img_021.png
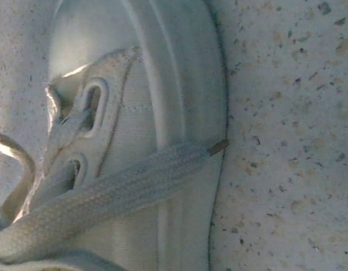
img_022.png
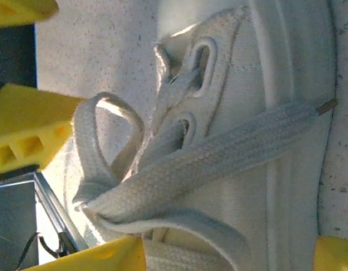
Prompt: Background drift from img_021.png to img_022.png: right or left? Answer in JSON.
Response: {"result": "right"}

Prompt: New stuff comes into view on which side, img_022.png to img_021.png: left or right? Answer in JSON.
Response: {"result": "right"}

